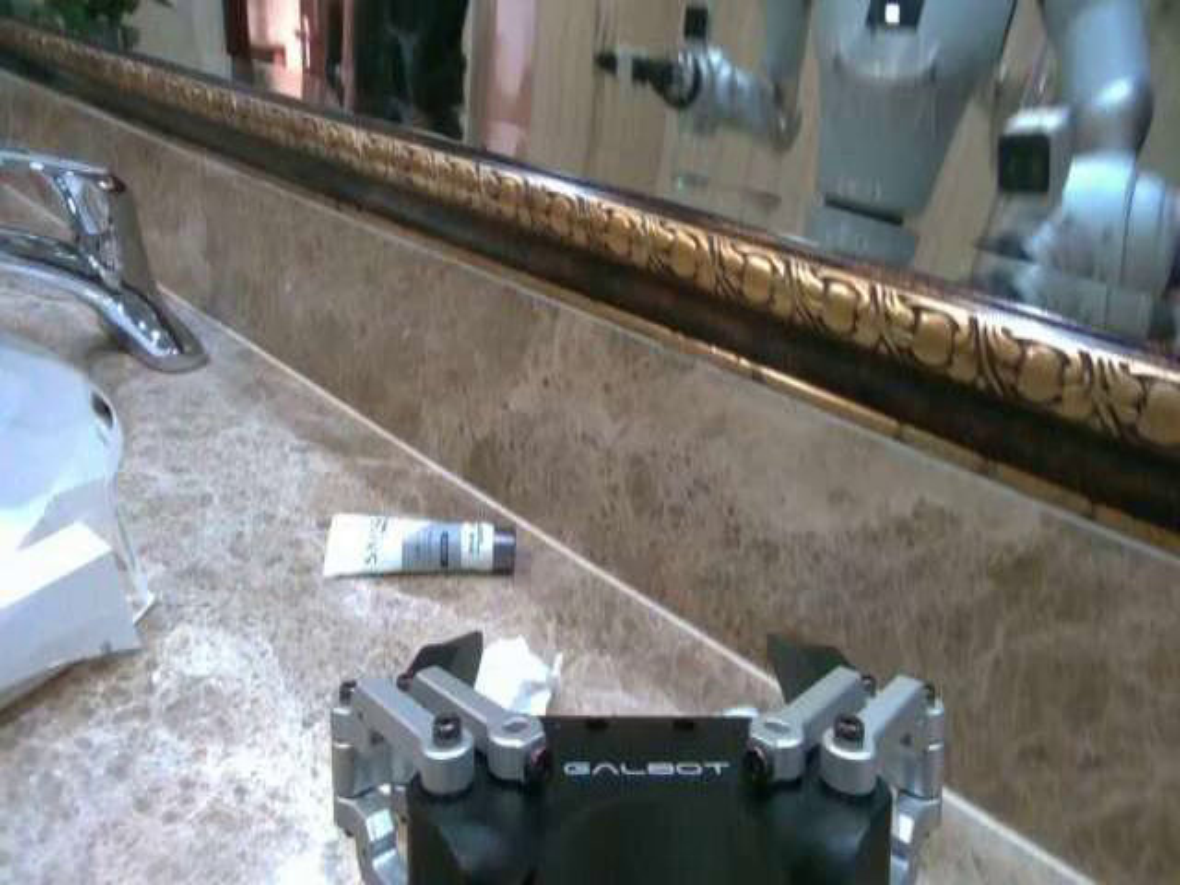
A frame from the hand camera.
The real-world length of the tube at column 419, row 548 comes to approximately 118 millimeters.
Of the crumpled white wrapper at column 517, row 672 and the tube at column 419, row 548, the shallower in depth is the crumpled white wrapper.
